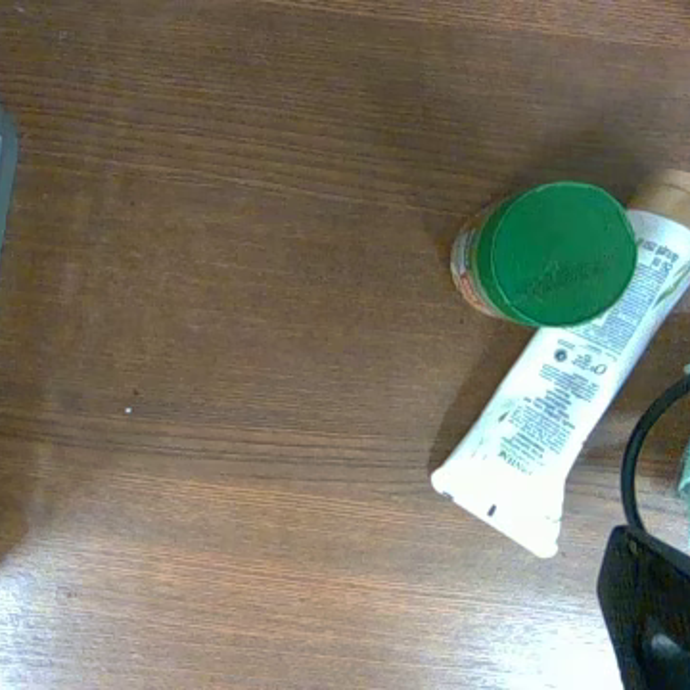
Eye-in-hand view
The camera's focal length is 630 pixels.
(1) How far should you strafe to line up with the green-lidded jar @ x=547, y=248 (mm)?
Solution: Just about 110 mm to the right.
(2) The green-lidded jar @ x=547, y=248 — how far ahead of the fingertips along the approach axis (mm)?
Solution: Close to 197 mm.
